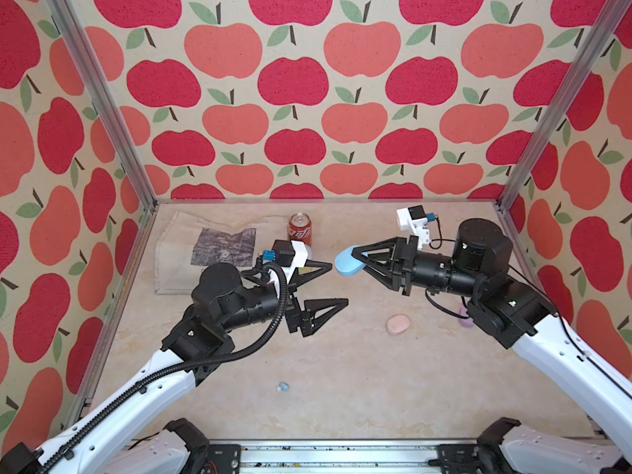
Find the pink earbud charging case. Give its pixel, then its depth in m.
(396, 325), 0.928 m
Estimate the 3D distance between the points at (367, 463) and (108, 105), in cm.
107.4
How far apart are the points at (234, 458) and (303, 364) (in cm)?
24.0
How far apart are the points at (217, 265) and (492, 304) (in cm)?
38.5
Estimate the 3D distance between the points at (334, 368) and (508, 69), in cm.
86.8
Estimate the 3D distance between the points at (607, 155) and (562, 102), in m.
0.21
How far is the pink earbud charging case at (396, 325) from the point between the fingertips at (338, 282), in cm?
37.6
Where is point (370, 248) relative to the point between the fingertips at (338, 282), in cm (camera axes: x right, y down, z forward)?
5.2, -5.8, -0.9
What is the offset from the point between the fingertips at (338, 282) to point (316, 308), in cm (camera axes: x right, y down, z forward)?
-3.8, 2.9, -6.8
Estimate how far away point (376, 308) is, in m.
0.98
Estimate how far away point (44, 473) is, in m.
0.40
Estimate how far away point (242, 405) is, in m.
0.83
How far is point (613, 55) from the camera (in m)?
0.84
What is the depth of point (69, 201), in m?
0.89
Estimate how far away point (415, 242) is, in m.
0.57
